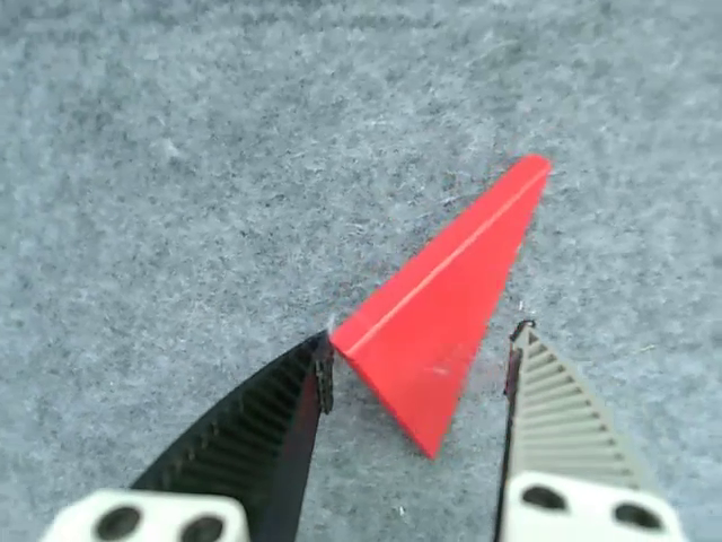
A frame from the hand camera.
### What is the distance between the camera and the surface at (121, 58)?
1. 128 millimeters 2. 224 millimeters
1. 128 millimeters

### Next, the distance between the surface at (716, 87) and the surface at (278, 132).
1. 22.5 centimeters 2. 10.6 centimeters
2. 10.6 centimeters

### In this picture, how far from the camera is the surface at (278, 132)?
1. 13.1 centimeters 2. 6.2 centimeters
1. 13.1 centimeters

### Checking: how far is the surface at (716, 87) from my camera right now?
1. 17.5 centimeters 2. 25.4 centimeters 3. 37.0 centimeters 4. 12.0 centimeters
4. 12.0 centimeters

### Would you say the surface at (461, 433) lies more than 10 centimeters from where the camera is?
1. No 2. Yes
2. Yes

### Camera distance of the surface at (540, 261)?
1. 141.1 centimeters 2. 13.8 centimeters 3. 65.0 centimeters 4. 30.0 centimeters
2. 13.8 centimeters

